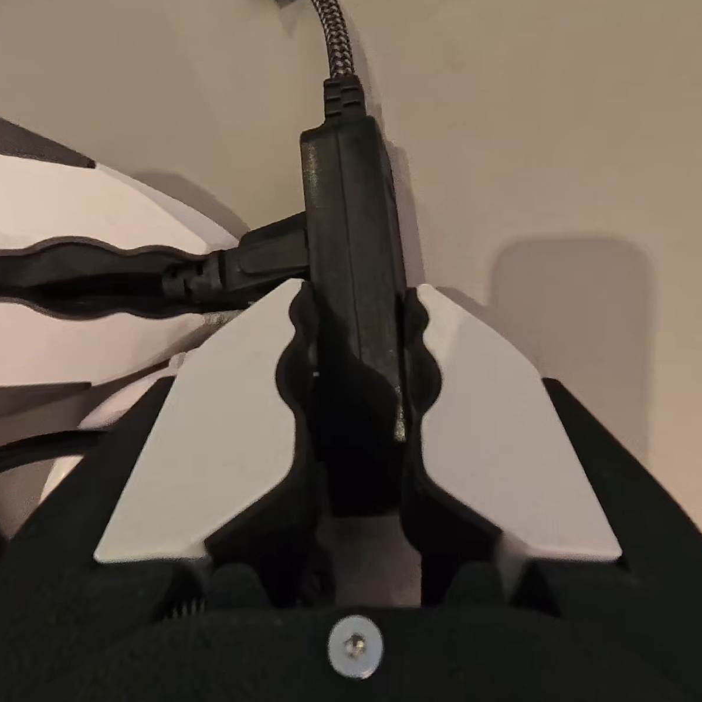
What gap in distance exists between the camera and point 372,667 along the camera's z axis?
2.07 inches

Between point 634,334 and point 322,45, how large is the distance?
0.542 ft

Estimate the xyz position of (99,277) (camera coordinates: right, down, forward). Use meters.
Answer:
(-0.087, -0.027, 0.167)

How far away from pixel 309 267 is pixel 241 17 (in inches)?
5.73

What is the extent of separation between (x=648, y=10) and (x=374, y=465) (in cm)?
17.7

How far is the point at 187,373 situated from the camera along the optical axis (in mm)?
97

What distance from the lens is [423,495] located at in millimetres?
73

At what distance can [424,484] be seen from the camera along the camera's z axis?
2.91 inches

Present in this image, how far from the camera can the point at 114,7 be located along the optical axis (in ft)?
0.76

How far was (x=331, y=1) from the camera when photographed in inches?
6.26

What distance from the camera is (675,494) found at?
13.5 cm

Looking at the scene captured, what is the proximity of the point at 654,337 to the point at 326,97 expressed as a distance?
0.13 meters

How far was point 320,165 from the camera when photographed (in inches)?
5.47

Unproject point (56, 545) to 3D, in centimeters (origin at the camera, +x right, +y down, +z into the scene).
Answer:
(-4.0, 2.6, 6.8)

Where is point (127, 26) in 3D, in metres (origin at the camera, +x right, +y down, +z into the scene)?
(-0.111, -0.163, 0.227)

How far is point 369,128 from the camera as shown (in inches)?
5.41
